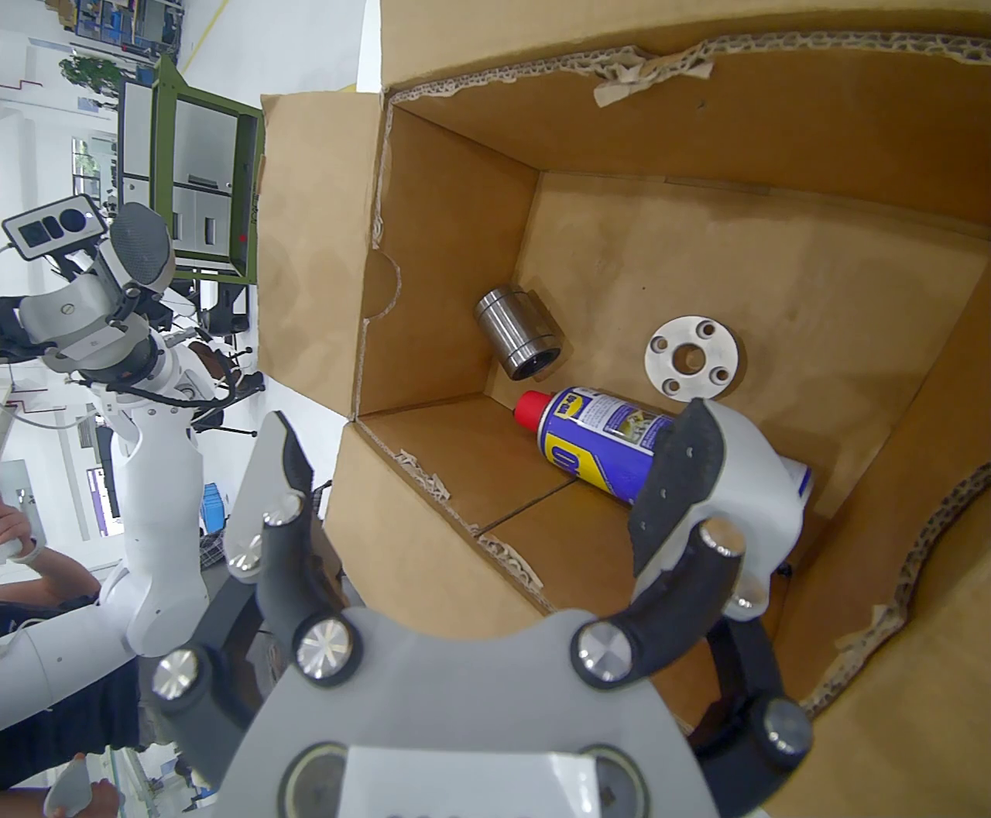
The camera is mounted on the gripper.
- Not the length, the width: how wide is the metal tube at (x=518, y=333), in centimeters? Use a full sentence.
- Side to side, the width of the metal tube at (x=518, y=333) is about 4.9 centimeters.
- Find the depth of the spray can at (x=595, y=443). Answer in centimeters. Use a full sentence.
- The range from the camera to the spray can at (x=595, y=443) is 24.9 centimeters.
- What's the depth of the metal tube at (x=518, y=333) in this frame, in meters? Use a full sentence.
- From the lens, the metal tube at (x=518, y=333) is about 0.312 meters away.
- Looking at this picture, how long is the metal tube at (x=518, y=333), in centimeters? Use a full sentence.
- The span of the metal tube at (x=518, y=333) along its longest direction is 8.3 centimeters.
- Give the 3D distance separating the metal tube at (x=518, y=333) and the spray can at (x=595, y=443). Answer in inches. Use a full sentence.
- The distance of the metal tube at (x=518, y=333) from the spray can at (x=595, y=443) is about 4.6 inches.
